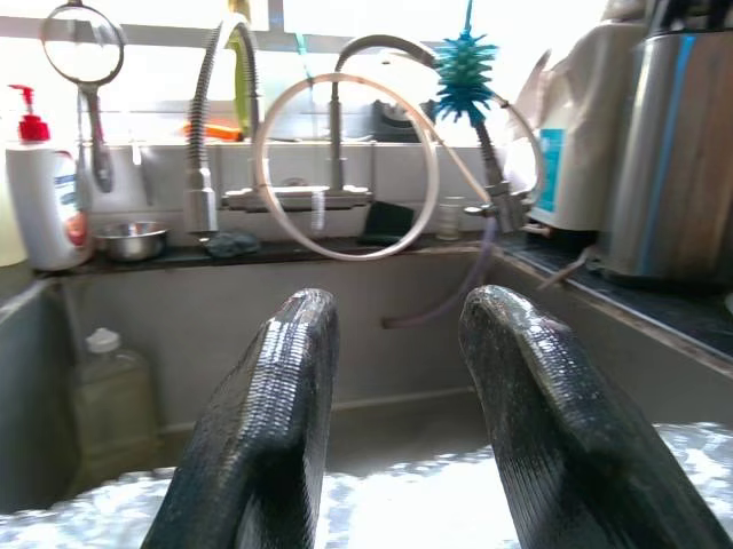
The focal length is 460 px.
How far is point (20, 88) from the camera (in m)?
0.46
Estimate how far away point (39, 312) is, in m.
0.45
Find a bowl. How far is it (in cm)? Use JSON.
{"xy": [139, 240], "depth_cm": 51.9}
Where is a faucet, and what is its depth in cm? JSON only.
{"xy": [199, 199], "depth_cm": 36.0}
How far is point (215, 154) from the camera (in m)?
0.55
